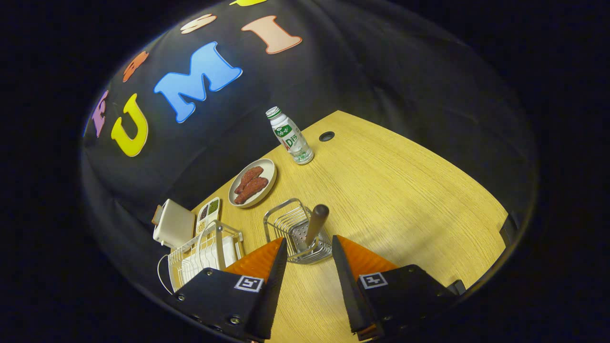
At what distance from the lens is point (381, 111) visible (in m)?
0.72

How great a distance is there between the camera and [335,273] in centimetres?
20.9

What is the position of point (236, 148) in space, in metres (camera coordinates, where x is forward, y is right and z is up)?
(0.623, -0.326, 0.149)

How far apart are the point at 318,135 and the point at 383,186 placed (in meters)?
0.34

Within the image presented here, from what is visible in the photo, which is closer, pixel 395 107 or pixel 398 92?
pixel 398 92

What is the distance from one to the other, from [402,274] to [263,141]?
693 millimetres

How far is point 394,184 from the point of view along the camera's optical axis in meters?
0.28

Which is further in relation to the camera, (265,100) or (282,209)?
(265,100)

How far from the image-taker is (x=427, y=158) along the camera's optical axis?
0.27m

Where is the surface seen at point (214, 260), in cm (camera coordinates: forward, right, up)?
(32.2, -27.2, -26.9)

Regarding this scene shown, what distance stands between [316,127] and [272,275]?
1.949ft

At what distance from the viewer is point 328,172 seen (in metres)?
0.39

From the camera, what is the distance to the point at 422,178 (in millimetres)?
250

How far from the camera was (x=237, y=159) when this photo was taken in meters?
0.65

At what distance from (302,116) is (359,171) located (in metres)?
0.44

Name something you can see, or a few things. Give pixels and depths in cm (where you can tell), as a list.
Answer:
- white dish rack [202, 255]: 35.6 cm
- spoon [316, 224]
- small divided dish [208, 212]: 51.0 cm
- wooden table [405, 191]: 25.5 cm
- wire basket [285, 224]
- small drink bottle [290, 136]: 38.2 cm

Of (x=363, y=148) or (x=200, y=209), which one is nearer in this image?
(x=363, y=148)

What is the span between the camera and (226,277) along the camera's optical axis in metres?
0.06
